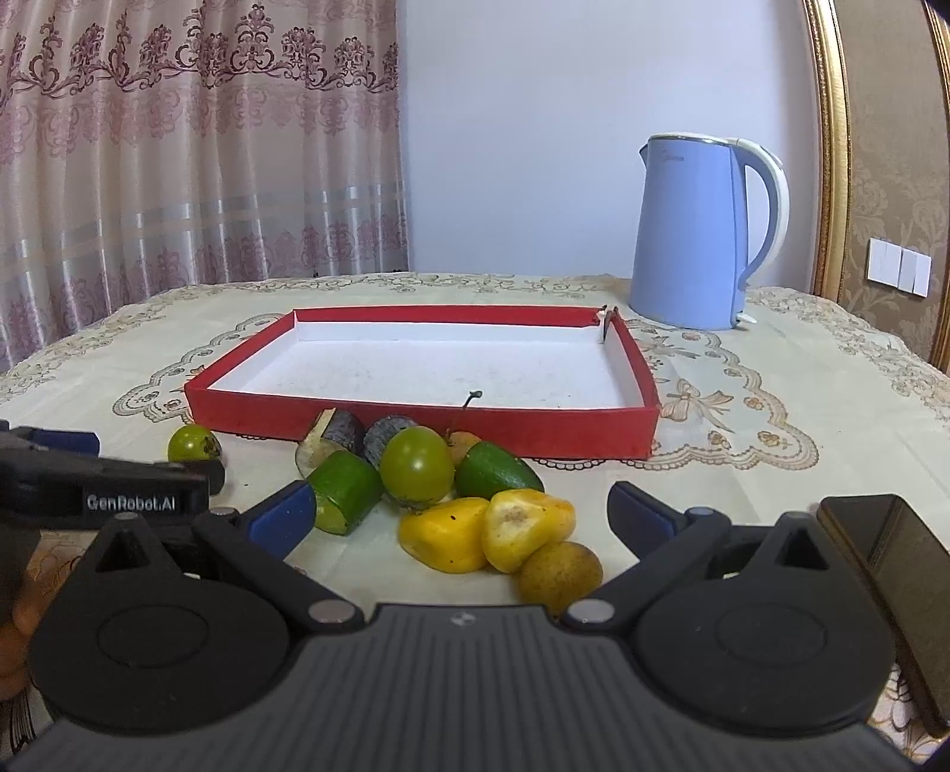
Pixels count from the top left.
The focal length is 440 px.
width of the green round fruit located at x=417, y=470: 1.3 inches
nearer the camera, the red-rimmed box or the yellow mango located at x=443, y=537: The yellow mango
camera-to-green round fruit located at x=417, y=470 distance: 7.4 inches
